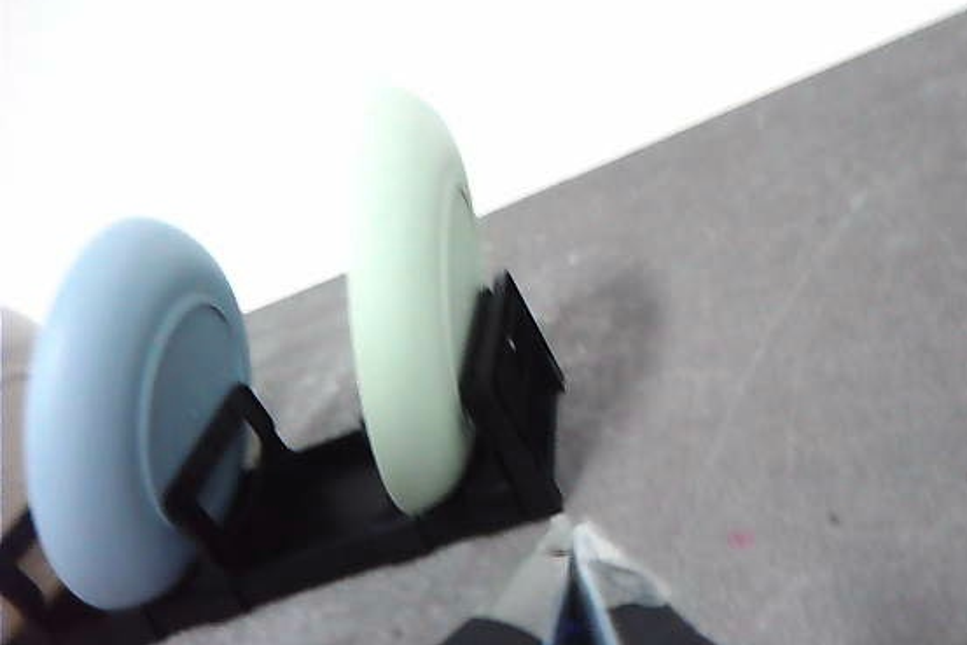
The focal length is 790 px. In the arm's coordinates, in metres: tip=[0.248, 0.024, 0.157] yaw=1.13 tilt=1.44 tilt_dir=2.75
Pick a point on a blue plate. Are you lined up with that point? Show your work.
Blue plate: at (142, 350)
Going straight down, the gripper lands: below the picture
Gap right in the picture ≈ -0.205 m
Gap up in the picture ≈ 0.216 m
Picture right, in the arm's axes = (cos(yaw), sin(yaw)) = (cos(1.13), sin(1.13)) = (0.427, 0.904)
Picture up, in the arm's axes = (-sin(yaw), cos(yaw)) = (-0.904, 0.427)
Move = gap right × picture right + gap up × picture up = -0.205 × (0.427, 0.904) + 0.216 × (-0.904, 0.427) = (-0.283, -0.093) m
Target = tip + move = (0.248, 0.024) + (-0.283, -0.093) = (-0.035, -0.069) m
Distance to move = √((-0.283)² + (-0.093)²) = 0.298 m
Lined up (within 0.02 m)? 0.298 ≥ 0.02, so no
